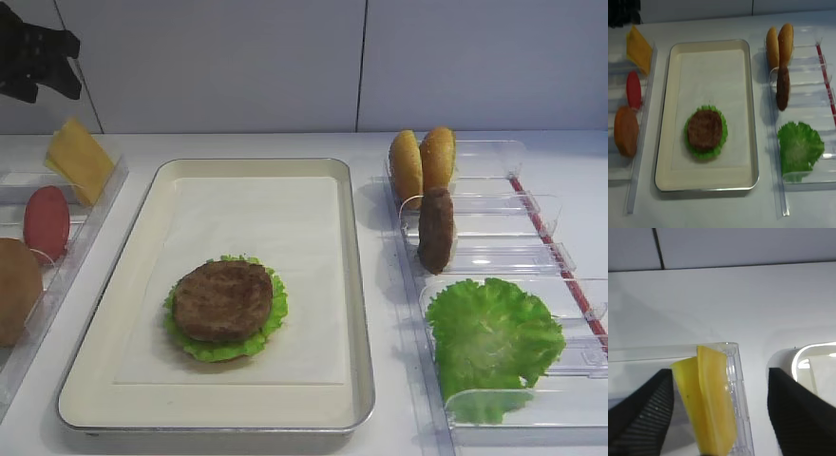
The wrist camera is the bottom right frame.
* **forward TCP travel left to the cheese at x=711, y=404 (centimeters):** 4.8
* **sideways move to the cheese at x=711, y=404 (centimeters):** left by 0.7
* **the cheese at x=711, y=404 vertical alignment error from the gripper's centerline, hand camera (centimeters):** down by 5.1
